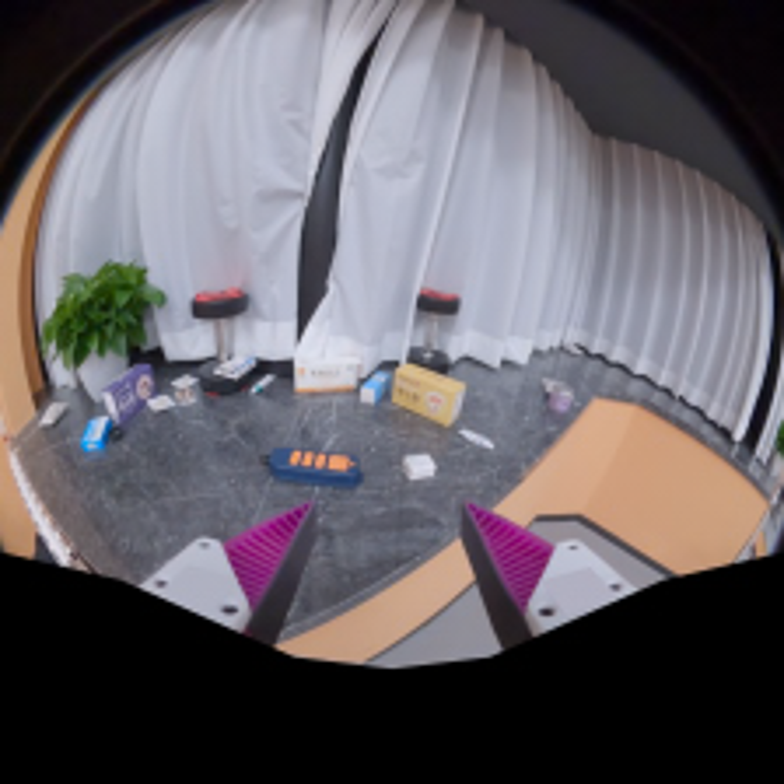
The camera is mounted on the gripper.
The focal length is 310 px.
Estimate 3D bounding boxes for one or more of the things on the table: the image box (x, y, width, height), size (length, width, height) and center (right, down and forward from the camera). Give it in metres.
- dark blue power strip: [266, 448, 98, 42], [0.176, 0.059, 0.034], [-0.141, 0.144, 0.542] m
- small white box: [402, 455, 36, 25], [0.063, 0.036, 0.021], [0.054, 0.152, 0.591] m

